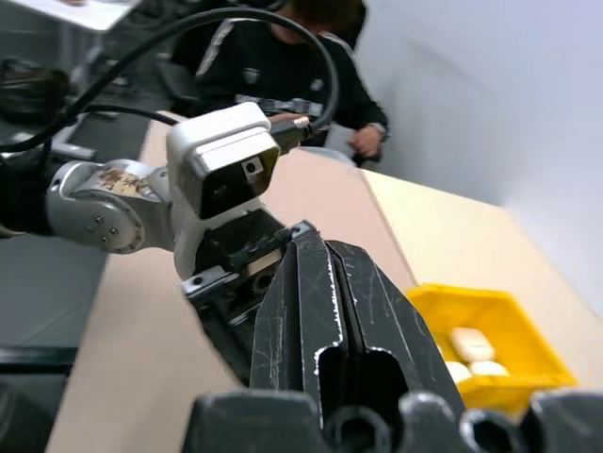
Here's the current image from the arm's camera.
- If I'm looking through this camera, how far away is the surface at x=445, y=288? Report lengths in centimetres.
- approximately 40.1 centimetres
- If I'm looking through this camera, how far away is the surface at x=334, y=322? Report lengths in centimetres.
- approximately 6.2 centimetres
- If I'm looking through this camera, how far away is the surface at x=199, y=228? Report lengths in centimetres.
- approximately 19.3 centimetres
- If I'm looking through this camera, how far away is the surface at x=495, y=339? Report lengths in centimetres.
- approximately 43.9 centimetres
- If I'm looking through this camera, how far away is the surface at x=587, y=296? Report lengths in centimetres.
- approximately 64.6 centimetres
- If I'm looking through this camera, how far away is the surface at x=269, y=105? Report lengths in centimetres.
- approximately 100.3 centimetres
